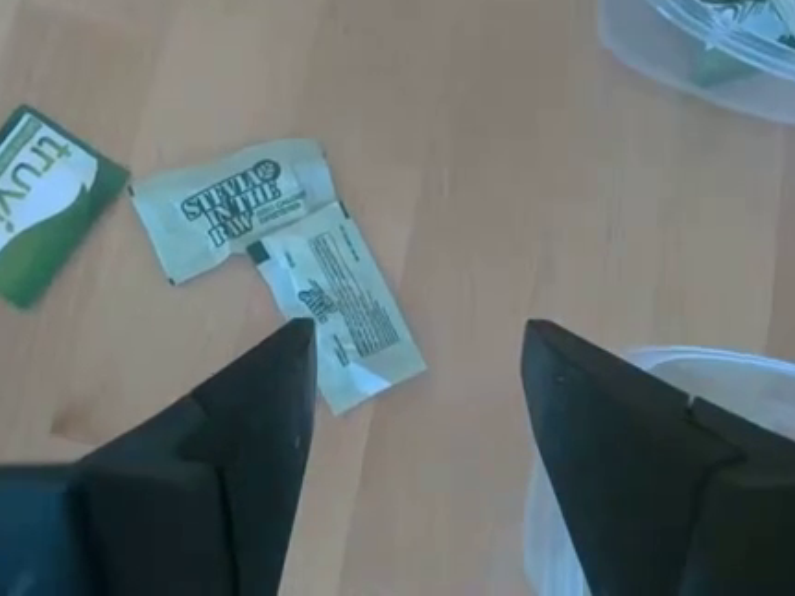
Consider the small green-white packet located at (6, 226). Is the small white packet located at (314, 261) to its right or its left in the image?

right

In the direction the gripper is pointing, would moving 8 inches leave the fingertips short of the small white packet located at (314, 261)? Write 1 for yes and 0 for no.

0

